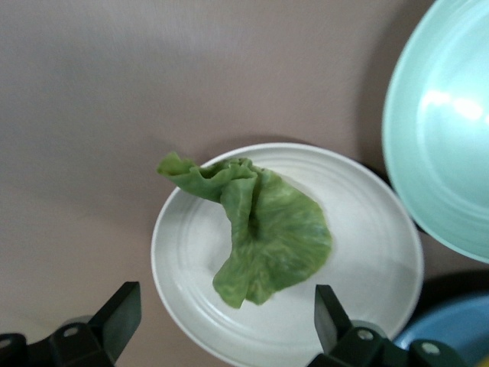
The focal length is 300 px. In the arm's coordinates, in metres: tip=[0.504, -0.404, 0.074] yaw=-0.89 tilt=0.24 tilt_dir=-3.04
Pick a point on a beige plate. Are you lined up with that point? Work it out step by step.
Beige plate: pixel (367, 252)
Going straight down, the gripper lands at: (242, 252)
Error right in the picture ~ 0.092 m
Error up in the picture ~ -0.005 m
Picture right, in the arm's axes = (cos(yaw), sin(yaw)) = (cos(-0.89), sin(-0.89)) = (0.629, -0.777)
Picture up, in the arm's axes = (-sin(yaw), cos(yaw)) = (0.777, 0.629)
Move = error right * picture right + error up * picture up = 0.092 * (0.629, -0.777) + (-0.005) * (0.777, 0.629) = (0.054, -0.075) m
New position = tip + move = (0.504, -0.404) + (0.054, -0.075) = (0.558, -0.479) m
Distance to move = sqrt(0.054**2 + (-0.075)**2) = 0.092 m
Lined up (within 0.02 m)? 0.092 >= 0.02, so no
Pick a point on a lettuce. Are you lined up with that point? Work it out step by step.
Lettuce: pixel (267, 229)
Going straight down, the gripper lands at: (242, 252)
Error right in the picture ~ 0.018 m
Error up in the picture ~ 0.014 m
Picture right, in the arm's axes = (cos(yaw), sin(yaw)) = (cos(-0.89), sin(-0.89)) = (0.629, -0.777)
Picture up, in the arm's axes = (-sin(yaw), cos(yaw)) = (0.777, 0.629)
Move = error right * picture right + error up * picture up = 0.018 * (0.629, -0.777) + 0.014 * (0.777, 0.629) = (0.022, -0.005) m
New position = tip + move = (0.504, -0.404) + (0.022, -0.005) = (0.526, -0.409) m
Distance to move = sqrt(0.022**2 + (-0.005)**2) = 0.023 m
Lined up (within 0.02 m)? 0.023 >= 0.02, so no
